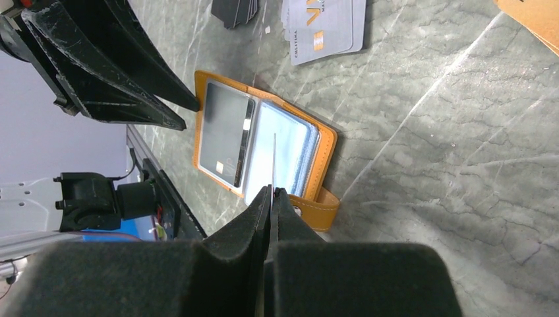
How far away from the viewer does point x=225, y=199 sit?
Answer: Approx. 32.0 centimetres
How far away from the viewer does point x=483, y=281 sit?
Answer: Approx. 12.5 centimetres
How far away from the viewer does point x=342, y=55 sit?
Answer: Approx. 17.5 centimetres
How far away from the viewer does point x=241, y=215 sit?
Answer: Approx. 10.2 centimetres
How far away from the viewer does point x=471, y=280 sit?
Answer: Approx. 12.8 centimetres
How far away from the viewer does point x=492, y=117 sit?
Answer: Approx. 11.7 centimetres
